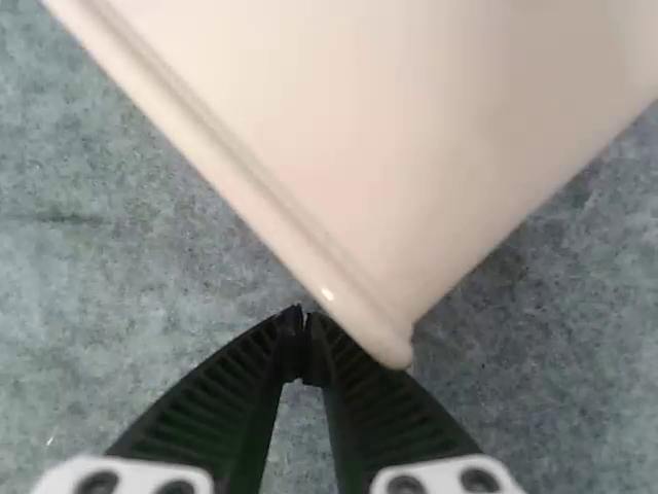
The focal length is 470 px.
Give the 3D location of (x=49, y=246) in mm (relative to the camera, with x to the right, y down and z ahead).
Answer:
(-85, 1, 145)

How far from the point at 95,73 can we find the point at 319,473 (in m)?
0.141

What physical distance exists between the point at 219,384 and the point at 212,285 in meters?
0.046

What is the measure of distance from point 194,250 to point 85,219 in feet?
0.118

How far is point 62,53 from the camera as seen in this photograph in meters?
0.152

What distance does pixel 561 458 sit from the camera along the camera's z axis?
0.127 metres

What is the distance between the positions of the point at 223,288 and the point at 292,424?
0.143 ft

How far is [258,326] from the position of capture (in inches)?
4.64

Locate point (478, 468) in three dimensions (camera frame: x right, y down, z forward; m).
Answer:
(0.025, 0.037, 0.076)

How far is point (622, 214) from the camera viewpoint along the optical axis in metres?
0.130

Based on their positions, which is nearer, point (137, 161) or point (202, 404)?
point (202, 404)

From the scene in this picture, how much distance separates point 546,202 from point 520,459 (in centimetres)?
7.1

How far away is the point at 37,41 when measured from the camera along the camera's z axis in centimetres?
15.2

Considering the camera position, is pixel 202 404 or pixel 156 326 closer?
pixel 202 404

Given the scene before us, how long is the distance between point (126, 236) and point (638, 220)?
0.483 ft

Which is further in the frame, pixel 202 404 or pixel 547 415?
pixel 547 415

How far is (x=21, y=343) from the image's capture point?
0.143 metres

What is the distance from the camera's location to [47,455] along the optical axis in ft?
0.459

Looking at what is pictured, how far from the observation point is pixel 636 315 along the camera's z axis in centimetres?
12.7

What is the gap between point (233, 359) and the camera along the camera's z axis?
10.5 cm

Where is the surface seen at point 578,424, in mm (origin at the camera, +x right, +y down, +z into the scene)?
(69, 50, 128)
